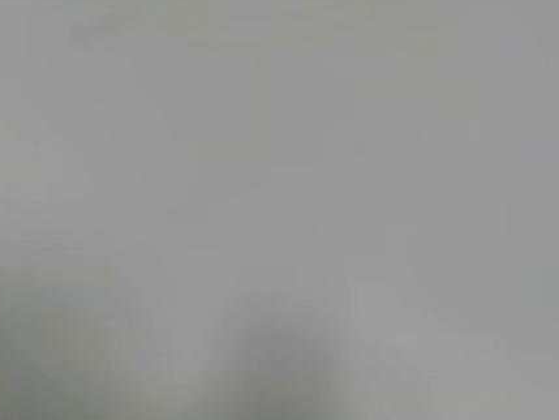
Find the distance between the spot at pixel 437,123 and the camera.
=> About 0.305 meters from the camera.
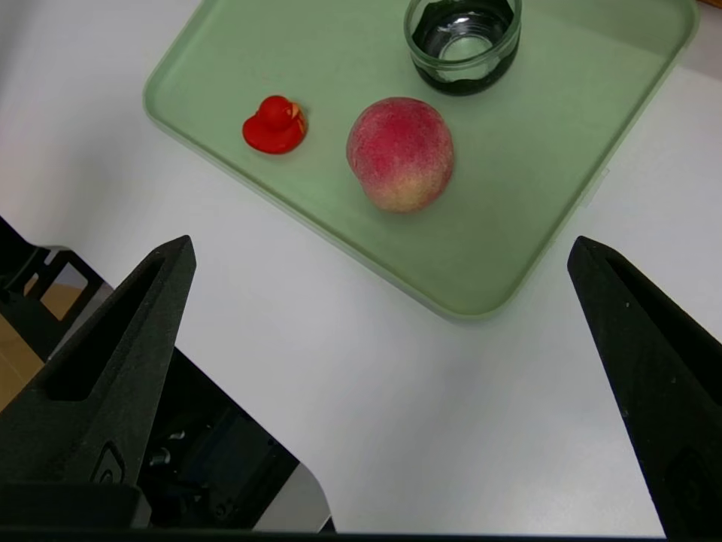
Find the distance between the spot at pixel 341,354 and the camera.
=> About 0.351 meters from the camera.
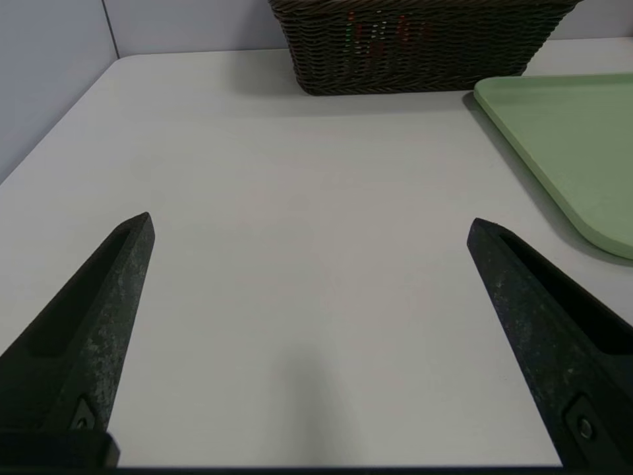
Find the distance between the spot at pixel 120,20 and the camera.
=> About 0.544 meters from the camera.
